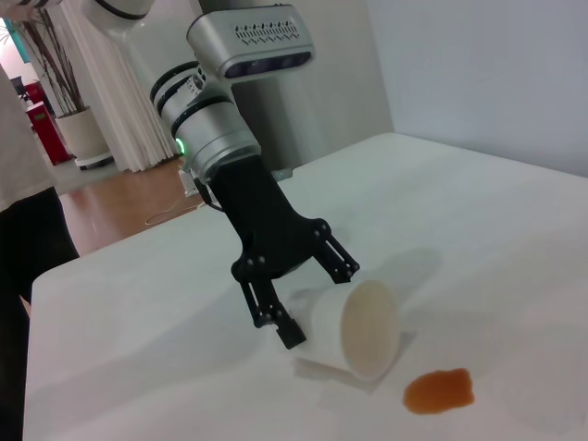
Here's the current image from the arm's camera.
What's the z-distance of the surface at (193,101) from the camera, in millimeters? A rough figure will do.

397 mm

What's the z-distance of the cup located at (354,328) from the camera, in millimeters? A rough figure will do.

392 mm

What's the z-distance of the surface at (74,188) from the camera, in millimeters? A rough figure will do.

3696 mm

